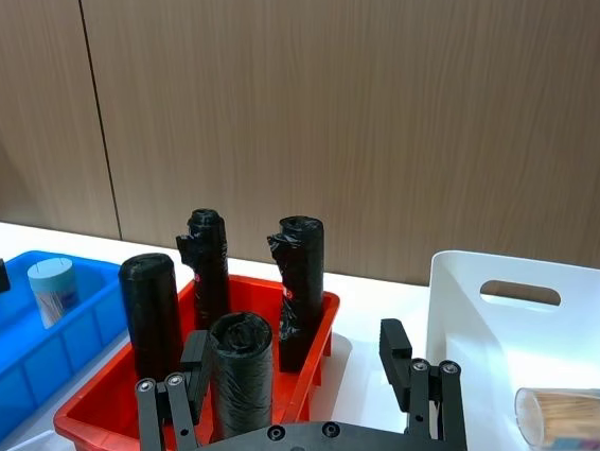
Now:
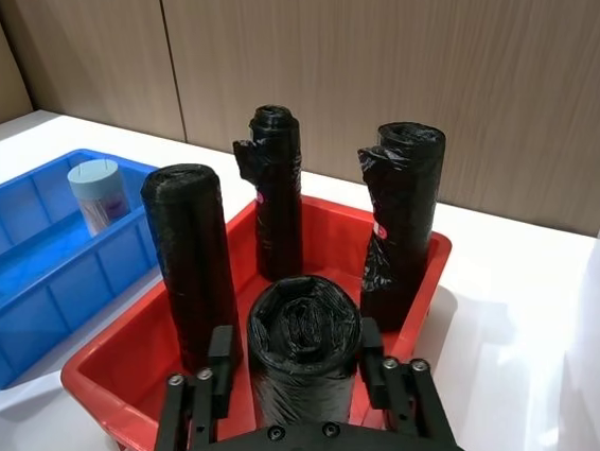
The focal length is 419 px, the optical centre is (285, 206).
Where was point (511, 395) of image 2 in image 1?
[390, 403]
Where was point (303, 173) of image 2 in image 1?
[228, 258]
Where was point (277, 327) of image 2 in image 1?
[224, 339]
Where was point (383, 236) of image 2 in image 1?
[290, 296]
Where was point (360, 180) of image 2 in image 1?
[270, 259]
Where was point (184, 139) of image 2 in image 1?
[119, 237]
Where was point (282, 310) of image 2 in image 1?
[227, 330]
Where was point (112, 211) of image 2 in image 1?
[67, 301]
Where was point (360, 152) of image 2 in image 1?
[268, 238]
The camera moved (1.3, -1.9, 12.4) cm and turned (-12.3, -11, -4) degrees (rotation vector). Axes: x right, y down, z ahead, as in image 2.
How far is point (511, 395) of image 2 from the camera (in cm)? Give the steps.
In image 1: (390, 403)
Lens distortion: small
Without the rotation = (390, 403) rotated by (12.3, 11, 4) degrees = (458, 320)
Shift in y = 320 - 395 = -75 px
Pixels from centre = 320 - 206 = 114 px
Depth = (focal length * move down - pixels from centre * move ahead) / shift = (419 * (-1.9) - 114 * 12.4) / (-75) = (-796.1 - 1413.6) / (-75) = -2209.7 / (-75) = 29.5 cm
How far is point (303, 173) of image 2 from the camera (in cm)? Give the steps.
In image 1: (228, 258)
Lens distortion: small
Without the rotation = (228, 258) rotated by (12.3, 11, 4) degrees = (309, 166)
Shift in y = 166 - 173 = -7 px, too small to triangulate
Depth by eye ~ 58.0 cm
